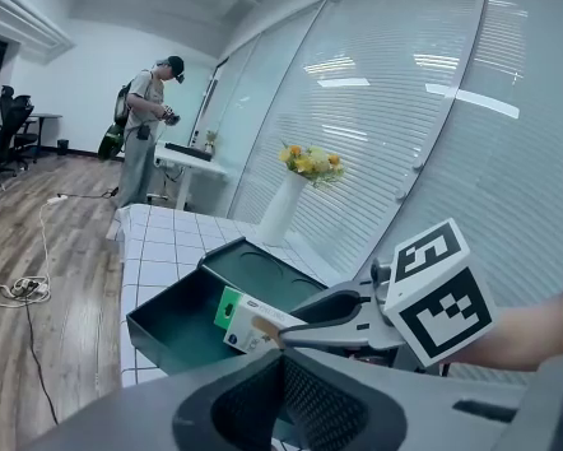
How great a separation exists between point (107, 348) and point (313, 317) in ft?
3.622

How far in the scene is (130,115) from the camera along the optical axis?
1421 mm

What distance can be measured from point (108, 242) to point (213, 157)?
54.15 inches

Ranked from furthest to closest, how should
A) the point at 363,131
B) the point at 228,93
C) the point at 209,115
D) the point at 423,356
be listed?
the point at 209,115, the point at 228,93, the point at 363,131, the point at 423,356

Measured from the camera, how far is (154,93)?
4.794 feet

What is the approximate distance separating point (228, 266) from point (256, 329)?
122 mm

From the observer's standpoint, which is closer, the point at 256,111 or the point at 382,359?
the point at 382,359

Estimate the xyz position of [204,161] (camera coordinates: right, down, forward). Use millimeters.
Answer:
(-740, -640, 1795)

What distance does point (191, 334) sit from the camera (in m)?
0.223

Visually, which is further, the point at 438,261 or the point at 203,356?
the point at 203,356

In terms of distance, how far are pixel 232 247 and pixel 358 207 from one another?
505 mm

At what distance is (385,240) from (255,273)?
0.470m

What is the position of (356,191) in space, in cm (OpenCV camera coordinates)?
(27.3, -12.9, 69.1)

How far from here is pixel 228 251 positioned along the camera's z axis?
329mm

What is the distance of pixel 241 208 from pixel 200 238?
0.929 metres

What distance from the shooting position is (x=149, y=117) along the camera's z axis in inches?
60.36

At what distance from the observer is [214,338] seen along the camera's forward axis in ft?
0.766

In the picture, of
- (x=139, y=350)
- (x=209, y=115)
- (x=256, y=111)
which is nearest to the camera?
(x=139, y=350)

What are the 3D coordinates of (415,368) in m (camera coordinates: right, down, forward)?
(0.114, 0.115, 0.114)

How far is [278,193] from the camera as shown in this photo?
1.958 ft

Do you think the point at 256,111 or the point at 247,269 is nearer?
the point at 247,269

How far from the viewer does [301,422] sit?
6.5 centimetres

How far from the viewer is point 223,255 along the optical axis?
311mm
